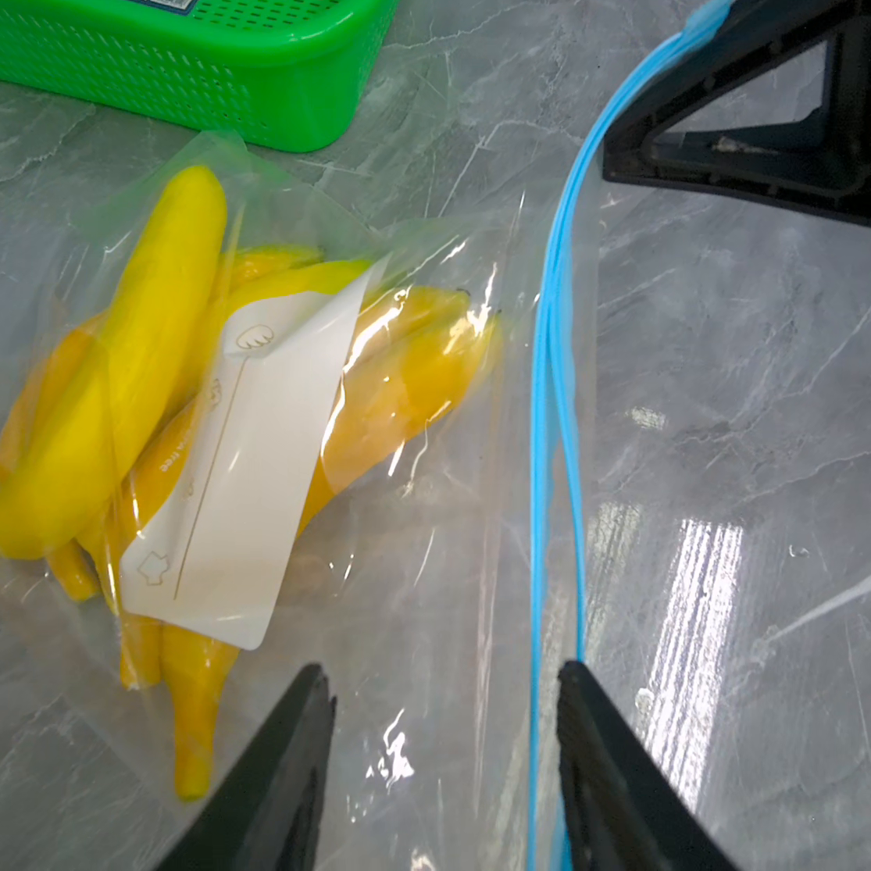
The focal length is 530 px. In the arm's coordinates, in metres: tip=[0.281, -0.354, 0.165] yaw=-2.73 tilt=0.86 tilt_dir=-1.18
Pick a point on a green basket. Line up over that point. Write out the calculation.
Green basket: pixel (43, 9)
Spot straight below the gripper: (440, 649)
Gap right in the image ≈ -0.184 m
Gap up in the image ≈ 0.257 m
Image right, in the arm's axes = (cos(yaw), sin(yaw)) = (cos(-2.73), sin(-2.73)) = (-0.916, -0.400)
Image up, in the arm's axes = (-sin(yaw), cos(yaw)) = (0.400, -0.916)
Move = gap right · image right + gap up · image up = -0.184 · (-0.916, -0.400) + 0.257 · (0.400, -0.916) = (0.271, -0.162) m
Target = tip + move = (0.281, -0.354) + (0.271, -0.162) = (0.552, -0.516) m
Length of the move = √(0.271² + (-0.162)²) = 0.316 m
Lined up before the move (within 0.02 m)? 0.316 ≥ 0.02, so no
